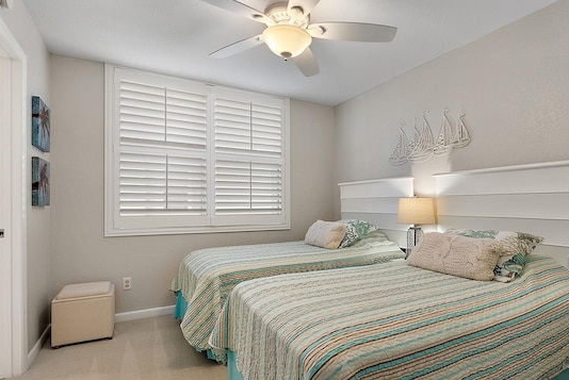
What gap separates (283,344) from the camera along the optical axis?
1192 mm

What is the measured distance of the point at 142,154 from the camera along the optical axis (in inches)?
135

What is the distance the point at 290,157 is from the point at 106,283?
2.51 meters

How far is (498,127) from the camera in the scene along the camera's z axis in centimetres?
247

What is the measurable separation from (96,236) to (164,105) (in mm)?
1528

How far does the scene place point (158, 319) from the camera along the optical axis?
10.9ft

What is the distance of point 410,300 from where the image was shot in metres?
1.46

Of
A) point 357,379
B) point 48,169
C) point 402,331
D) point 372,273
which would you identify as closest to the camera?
point 357,379

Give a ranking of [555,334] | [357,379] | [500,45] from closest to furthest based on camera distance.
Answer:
[357,379] → [555,334] → [500,45]

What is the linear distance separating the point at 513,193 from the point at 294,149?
2636 millimetres

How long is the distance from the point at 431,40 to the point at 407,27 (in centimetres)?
34

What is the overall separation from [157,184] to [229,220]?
35.1 inches

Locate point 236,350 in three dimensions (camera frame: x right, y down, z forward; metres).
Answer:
(-0.26, 0.86, 1.67)

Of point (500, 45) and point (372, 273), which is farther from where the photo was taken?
point (500, 45)

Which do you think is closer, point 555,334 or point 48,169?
point 555,334

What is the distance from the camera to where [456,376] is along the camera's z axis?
1.15 meters

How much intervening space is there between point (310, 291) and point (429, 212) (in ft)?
5.51

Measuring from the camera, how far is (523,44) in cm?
231

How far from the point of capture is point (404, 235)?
3222mm

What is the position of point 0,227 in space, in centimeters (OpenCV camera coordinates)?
(-189, 25, 222)

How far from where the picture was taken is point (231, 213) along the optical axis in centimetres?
384

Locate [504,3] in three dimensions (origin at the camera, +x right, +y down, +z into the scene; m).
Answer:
(1.54, -1.30, 2.16)

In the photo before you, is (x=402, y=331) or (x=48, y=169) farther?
(x=48, y=169)
